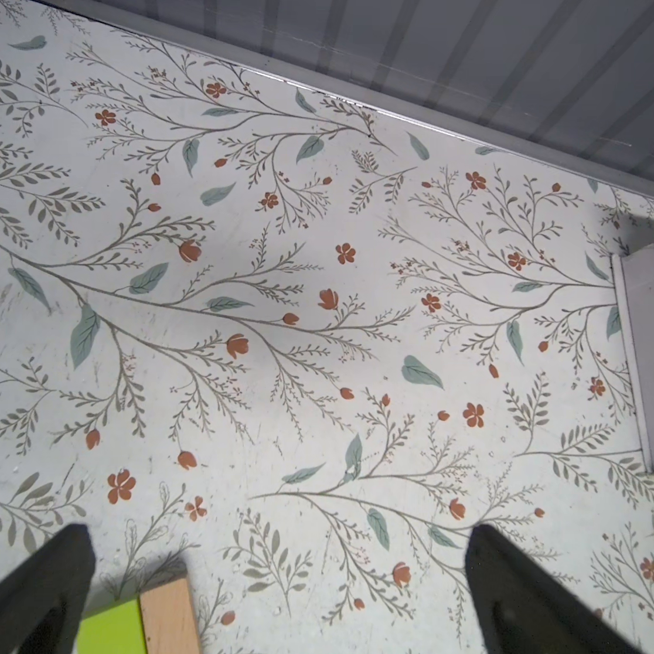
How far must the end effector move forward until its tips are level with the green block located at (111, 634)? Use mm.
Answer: 46
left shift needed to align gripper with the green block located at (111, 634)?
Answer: Yes.
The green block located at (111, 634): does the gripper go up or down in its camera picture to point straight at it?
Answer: down
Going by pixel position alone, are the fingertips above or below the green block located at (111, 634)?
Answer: Above.
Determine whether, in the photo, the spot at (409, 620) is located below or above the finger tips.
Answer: Below.
